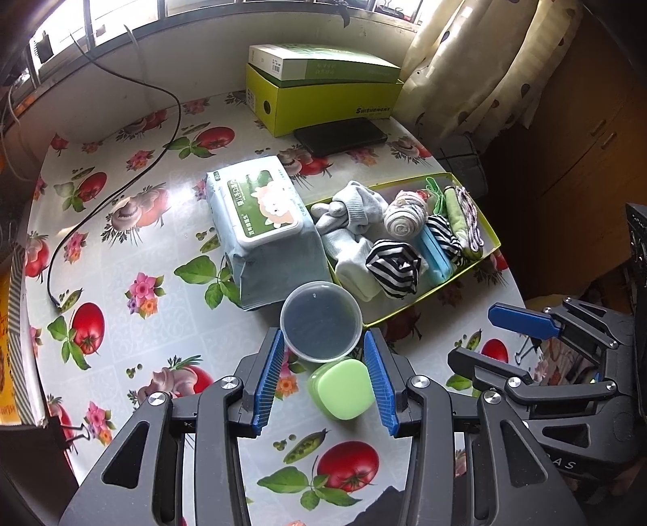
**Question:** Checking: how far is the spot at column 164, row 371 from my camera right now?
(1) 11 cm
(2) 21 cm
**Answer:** 2

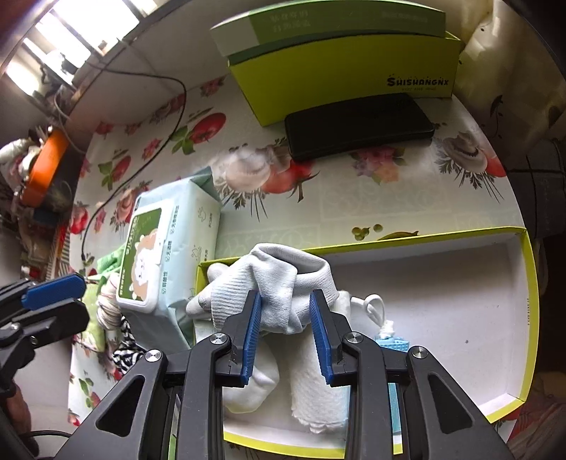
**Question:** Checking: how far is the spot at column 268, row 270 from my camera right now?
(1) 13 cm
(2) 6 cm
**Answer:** 1

